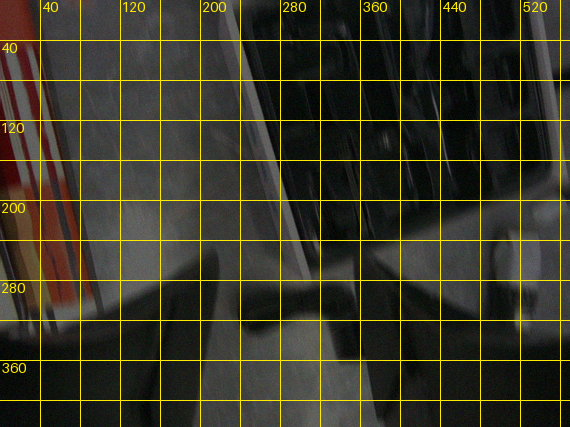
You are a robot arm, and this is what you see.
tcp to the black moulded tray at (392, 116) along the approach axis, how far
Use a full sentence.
The gripper's remaining advance to be level with the black moulded tray at (392, 116) is 0.163 m.
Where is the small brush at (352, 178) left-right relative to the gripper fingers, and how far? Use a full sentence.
The side-to-side move that centers the gripper on the small brush at (352, 178) is 0.051 m right.
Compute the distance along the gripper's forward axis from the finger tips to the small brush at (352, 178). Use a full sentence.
Depth-wise, along the approach, the small brush at (352, 178) lies in front of the fingers by 0.116 m.
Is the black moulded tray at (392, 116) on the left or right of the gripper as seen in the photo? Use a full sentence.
Relative to the gripper, the black moulded tray at (392, 116) is on the right.
